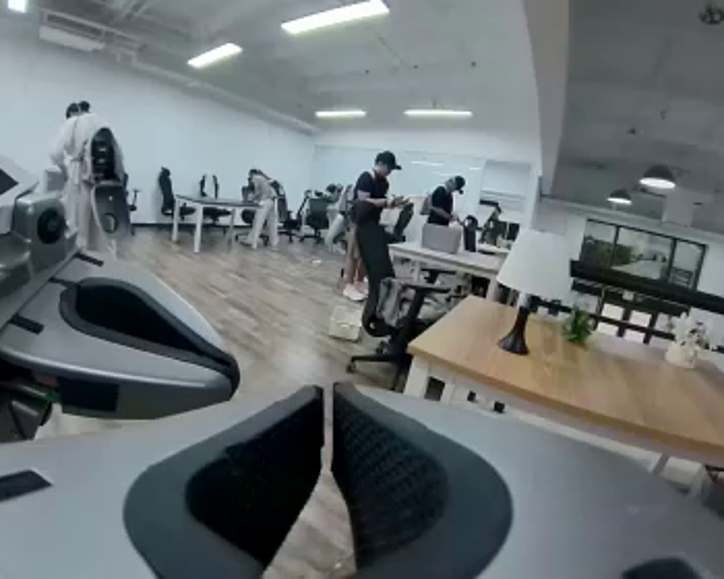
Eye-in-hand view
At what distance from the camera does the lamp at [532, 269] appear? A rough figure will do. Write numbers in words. Three feet
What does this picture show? Seen past the gray and black gripper in the foreground, several people stand at tables in a large white-walled room with office chairs and a wooden table.
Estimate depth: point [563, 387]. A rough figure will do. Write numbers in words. Three feet
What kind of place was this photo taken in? It was taken in a large, open office-like room with white walls and a wood-look floor.
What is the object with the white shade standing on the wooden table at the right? It is a table lamp with a black base.
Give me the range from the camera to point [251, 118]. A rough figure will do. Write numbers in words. Twenty feet
